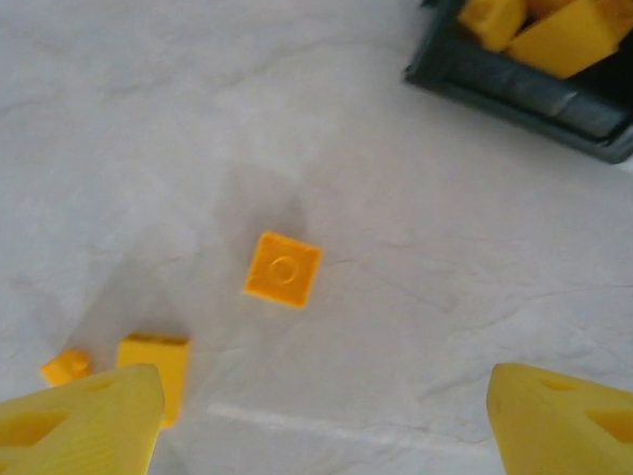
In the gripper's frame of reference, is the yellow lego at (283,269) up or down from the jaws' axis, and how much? The TCP, moving up or down in gripper coordinates to center on the yellow lego at (283,269), needs to go 1.5 inches down.
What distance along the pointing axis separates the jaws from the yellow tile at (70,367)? Looks like 3.3 inches.
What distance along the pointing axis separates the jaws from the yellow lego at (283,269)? Looks like 4.4 inches.
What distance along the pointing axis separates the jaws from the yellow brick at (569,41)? Looks like 6.0 inches.
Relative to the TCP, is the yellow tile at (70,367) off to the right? No
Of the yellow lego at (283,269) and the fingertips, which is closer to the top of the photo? The yellow lego at (283,269) is nearer the top of the photo than the fingertips.
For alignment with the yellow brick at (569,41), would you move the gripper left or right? Right, no doubt.
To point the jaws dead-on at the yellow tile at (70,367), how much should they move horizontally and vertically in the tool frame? Aligning the claw with the yellow tile at (70,367) in the gripper's frame takes 4.8 inches left and 3.0 inches down.
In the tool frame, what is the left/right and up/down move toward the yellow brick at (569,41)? It's 4.7 inches right and 2.6 inches up in the gripper's frame.
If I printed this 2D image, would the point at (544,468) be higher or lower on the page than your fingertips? The point at (544,468) is lower in the 2D image.
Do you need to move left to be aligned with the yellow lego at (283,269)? Yes
